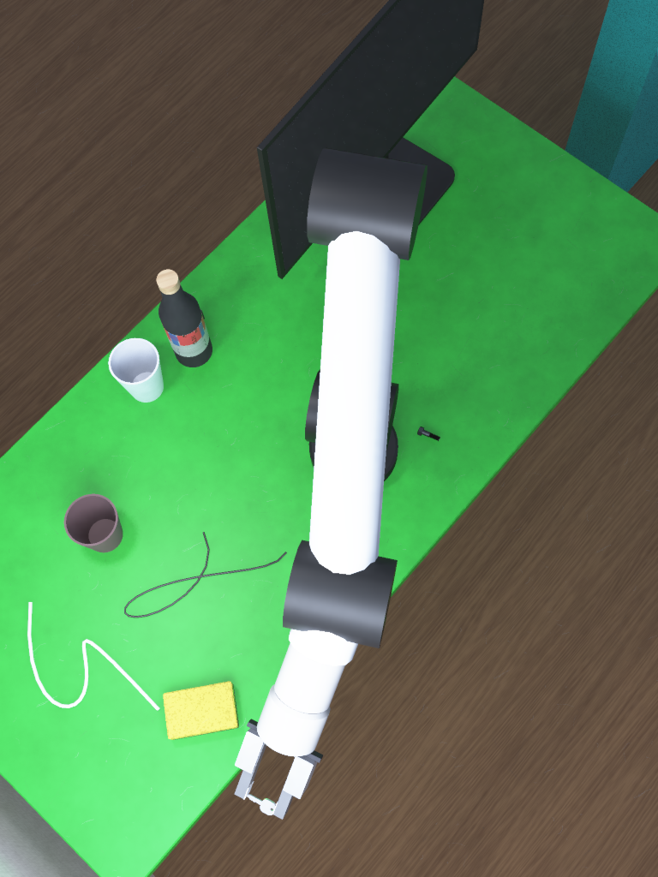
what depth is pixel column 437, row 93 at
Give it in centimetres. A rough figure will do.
166 cm.
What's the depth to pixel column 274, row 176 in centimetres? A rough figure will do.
133 cm.
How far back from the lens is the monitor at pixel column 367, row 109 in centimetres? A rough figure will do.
146 cm.
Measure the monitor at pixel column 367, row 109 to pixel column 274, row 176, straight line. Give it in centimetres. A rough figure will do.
22 cm.
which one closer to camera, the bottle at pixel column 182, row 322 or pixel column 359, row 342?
Pixel column 359, row 342.
